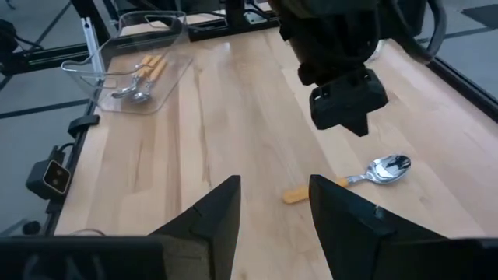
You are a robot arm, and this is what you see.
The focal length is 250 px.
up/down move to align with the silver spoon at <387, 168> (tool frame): 107 millimetres down
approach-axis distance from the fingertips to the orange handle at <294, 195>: 217 millimetres
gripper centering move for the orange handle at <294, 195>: 53 millimetres right, 144 millimetres down
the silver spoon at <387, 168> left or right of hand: right
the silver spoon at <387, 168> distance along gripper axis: 229 millimetres
